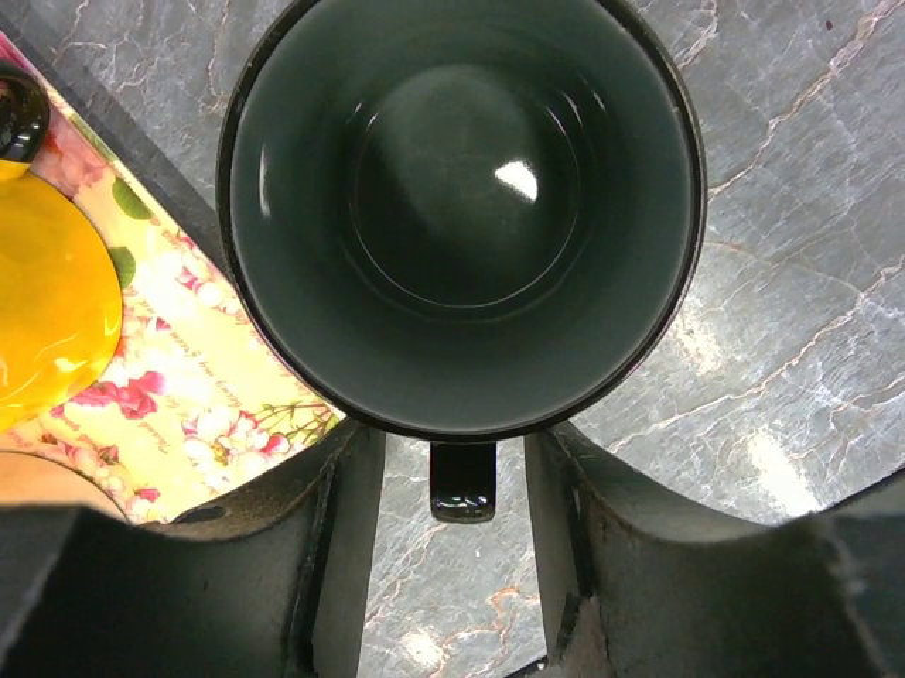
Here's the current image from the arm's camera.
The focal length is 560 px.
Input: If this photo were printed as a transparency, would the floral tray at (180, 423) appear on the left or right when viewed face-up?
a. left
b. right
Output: a
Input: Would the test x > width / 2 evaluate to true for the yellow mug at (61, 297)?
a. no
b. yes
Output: a
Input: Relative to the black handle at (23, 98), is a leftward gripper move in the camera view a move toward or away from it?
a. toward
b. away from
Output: a
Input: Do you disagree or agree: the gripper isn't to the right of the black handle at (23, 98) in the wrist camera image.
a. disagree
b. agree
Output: a
